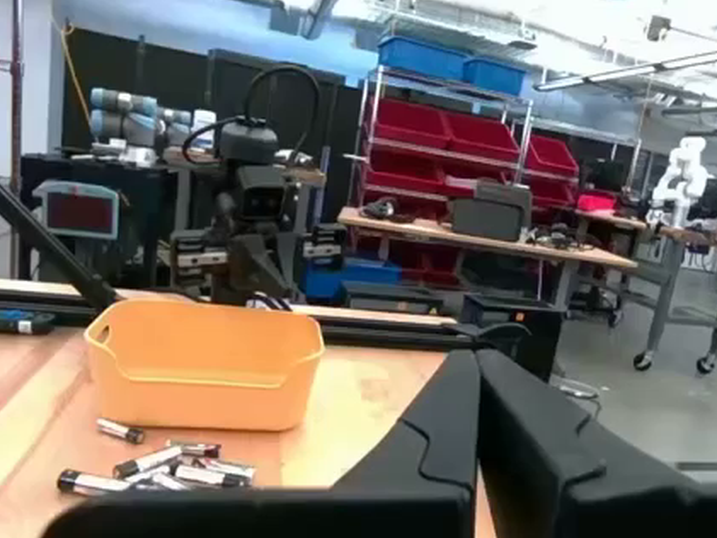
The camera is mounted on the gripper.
(1) Tell which is farther away: the spot at pixel (94,360) or the spot at pixel (499,285).
Solution: The spot at pixel (499,285)
(2) Tell me the distance from the viewpoint to the spot at pixel (636,57). Roughly is fine.
Solution: 481 centimetres
(3) Could you estimate how far the spot at pixel (298,441) is from the camera? Roughly is fine.
Solution: 50 centimetres
(4) Need to know the nearer one: the spot at pixel (627,118) or the spot at pixel (63,58).
Solution: The spot at pixel (63,58)
